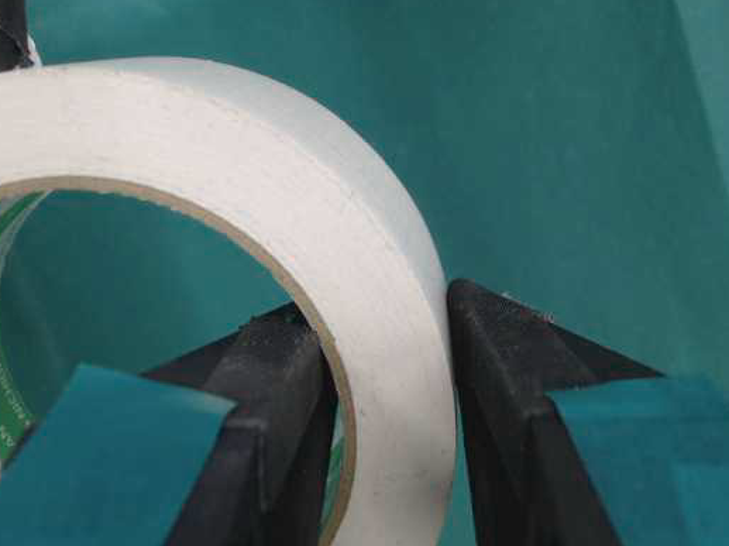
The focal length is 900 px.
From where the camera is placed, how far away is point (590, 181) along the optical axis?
314mm

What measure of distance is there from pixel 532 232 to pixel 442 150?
43mm

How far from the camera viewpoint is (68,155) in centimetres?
11.8

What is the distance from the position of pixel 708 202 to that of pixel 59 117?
25.2 centimetres

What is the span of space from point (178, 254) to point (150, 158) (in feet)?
0.73

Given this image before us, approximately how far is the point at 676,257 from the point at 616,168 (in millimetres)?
38

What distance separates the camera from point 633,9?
11.98 inches

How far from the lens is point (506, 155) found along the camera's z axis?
1.037 ft

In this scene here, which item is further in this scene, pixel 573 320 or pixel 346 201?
pixel 573 320

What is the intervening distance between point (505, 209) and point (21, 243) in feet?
0.60

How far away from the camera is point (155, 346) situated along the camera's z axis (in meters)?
0.34

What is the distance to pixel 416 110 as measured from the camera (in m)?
0.32

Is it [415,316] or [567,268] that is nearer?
[415,316]

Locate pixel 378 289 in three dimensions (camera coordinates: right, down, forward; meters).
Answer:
(0.002, 0.002, 0.124)

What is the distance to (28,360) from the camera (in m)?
0.35

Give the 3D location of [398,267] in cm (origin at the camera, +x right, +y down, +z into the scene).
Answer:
(0.5, -0.1, 12.3)

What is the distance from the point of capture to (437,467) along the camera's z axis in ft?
0.44

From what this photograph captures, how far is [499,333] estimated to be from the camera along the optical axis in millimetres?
120

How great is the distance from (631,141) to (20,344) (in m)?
0.24

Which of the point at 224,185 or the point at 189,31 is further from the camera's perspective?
the point at 189,31

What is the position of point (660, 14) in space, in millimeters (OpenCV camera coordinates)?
(101, -88, 304)
